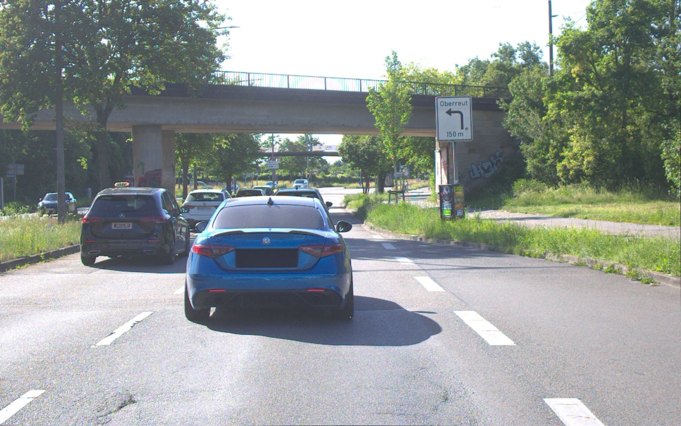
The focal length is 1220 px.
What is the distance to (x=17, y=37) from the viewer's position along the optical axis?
126 ft

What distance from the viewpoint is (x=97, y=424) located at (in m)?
7.96

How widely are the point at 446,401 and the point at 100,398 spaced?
99.5 inches

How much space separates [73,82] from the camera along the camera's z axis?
125 ft

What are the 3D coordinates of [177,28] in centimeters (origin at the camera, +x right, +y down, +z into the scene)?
(-510, -567, 3861)

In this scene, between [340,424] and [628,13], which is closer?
[340,424]

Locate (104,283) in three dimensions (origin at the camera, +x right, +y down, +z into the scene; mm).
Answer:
(-3765, 1194, 19564)

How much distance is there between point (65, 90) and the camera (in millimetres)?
37539

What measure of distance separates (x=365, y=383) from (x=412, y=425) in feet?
5.51

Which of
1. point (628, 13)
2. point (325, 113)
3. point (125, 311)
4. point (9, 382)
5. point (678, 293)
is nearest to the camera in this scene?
point (9, 382)

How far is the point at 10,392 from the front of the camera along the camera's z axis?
9.12 m

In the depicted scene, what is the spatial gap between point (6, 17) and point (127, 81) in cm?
575

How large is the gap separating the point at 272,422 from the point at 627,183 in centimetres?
5130

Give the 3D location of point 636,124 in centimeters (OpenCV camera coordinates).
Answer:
(1455, -409, 5936)

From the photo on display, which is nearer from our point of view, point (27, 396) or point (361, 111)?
point (27, 396)

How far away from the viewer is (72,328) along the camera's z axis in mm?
13139

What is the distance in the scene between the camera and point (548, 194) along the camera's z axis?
57068 millimetres

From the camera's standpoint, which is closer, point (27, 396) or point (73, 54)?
point (27, 396)

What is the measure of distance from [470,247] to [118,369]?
65.9 ft

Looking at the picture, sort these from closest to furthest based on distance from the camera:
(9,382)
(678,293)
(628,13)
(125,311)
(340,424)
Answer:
(340,424), (9,382), (125,311), (678,293), (628,13)

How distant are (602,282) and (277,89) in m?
42.8

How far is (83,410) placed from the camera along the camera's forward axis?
8408 mm

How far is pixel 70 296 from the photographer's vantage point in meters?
17.4
